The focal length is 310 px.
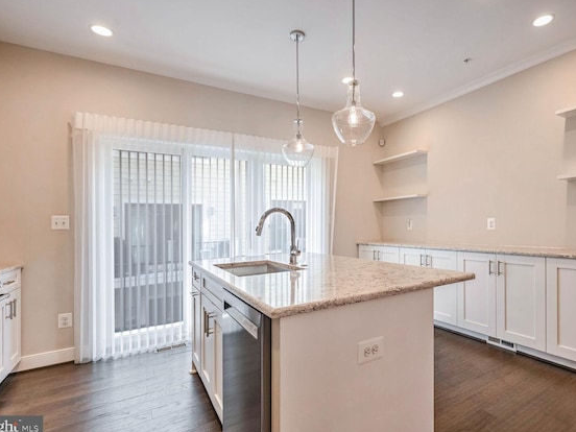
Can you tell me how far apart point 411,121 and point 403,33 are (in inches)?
74.8

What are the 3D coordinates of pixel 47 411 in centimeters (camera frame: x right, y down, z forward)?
(-155, 126, 207)

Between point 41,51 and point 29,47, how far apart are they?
77 millimetres

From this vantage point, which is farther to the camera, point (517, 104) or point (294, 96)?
point (294, 96)

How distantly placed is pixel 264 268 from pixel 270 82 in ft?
7.21

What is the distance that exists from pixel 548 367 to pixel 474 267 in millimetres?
963

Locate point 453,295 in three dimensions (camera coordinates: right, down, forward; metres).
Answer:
(1.79, 0.86, 3.21)

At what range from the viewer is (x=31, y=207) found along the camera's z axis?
2764mm

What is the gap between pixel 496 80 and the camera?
3.16 m

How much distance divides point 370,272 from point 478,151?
262 centimetres

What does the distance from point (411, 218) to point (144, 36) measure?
3660 mm

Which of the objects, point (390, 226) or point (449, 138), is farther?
point (390, 226)

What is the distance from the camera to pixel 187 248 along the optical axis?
3.22 metres

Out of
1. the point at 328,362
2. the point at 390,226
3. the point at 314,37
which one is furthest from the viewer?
the point at 390,226

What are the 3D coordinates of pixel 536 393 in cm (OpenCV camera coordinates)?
(174, 124, 204)

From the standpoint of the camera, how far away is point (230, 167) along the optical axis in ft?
11.3

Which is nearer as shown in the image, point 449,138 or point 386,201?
point 449,138

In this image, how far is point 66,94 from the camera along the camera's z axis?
9.46 ft

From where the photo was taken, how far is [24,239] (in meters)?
2.74

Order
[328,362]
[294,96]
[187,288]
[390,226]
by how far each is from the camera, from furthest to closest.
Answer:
[390,226] → [294,96] → [187,288] → [328,362]

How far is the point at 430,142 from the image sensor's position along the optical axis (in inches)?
155

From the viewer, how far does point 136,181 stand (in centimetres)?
302

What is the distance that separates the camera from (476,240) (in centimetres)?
338
